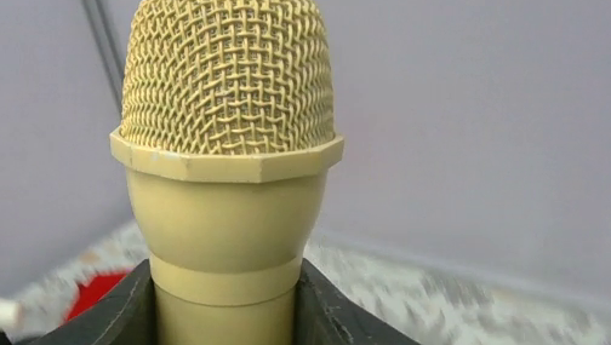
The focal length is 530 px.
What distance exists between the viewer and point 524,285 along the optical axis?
599mm

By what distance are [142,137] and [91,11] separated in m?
0.817

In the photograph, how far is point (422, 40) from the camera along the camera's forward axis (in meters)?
0.548

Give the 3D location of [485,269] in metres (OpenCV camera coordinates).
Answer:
(0.202, 0.112, 0.625)

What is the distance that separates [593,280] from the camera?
559mm

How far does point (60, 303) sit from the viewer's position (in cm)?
69.3

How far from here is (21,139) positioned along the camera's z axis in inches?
29.63

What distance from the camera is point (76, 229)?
84.2 cm

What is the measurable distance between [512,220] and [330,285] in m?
0.507

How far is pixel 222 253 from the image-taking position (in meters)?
0.103

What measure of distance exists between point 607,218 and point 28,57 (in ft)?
2.494

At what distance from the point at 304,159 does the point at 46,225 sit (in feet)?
2.683

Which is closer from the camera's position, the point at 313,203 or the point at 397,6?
the point at 313,203

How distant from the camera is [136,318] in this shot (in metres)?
0.098

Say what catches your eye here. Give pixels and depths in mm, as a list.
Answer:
- cream-yellow microphone (228, 127): 94 mm

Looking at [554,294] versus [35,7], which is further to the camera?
[35,7]

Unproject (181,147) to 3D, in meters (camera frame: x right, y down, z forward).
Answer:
(-0.023, -0.005, 0.095)

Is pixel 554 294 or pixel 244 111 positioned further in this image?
pixel 554 294
